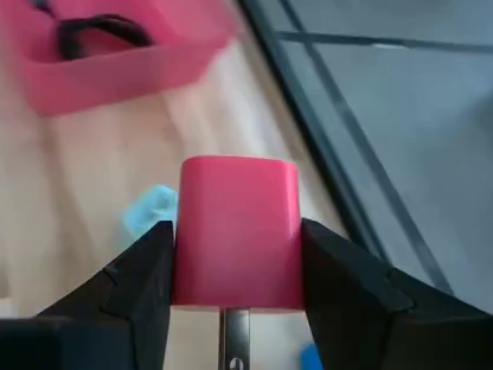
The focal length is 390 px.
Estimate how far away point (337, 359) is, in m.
0.082
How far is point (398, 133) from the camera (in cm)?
183.4
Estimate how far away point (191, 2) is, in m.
0.376
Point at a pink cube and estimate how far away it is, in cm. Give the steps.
Pixel: (236, 231)
Endpoints: (237, 308), (241, 158)
Size in pixels = sqrt((241 - 237)^2 + (308 - 158)^2) = 150 px
Actual size ≈ 3.7 cm
Distance from the camera = focal length * actual size / size in pixels = 390 * 3.7 / 150 = 9.6 cm
